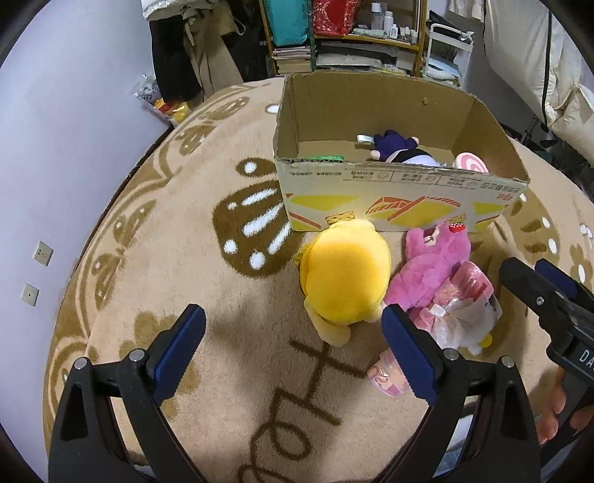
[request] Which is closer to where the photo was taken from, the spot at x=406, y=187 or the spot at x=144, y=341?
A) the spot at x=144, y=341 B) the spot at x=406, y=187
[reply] B) the spot at x=406, y=187
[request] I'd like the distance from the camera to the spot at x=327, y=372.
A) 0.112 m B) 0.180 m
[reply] B) 0.180 m
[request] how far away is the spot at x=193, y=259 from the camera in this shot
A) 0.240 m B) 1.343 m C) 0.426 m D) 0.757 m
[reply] A) 0.240 m
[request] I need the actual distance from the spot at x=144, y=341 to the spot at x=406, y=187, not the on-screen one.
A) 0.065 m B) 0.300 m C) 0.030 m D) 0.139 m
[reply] B) 0.300 m
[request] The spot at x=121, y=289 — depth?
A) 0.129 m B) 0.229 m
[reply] B) 0.229 m
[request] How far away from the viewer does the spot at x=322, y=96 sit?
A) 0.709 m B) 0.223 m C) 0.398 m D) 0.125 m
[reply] B) 0.223 m
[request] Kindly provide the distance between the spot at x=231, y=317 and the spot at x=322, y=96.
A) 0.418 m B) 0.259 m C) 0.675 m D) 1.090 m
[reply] B) 0.259 m
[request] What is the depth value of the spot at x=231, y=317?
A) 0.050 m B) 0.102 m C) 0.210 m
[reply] C) 0.210 m
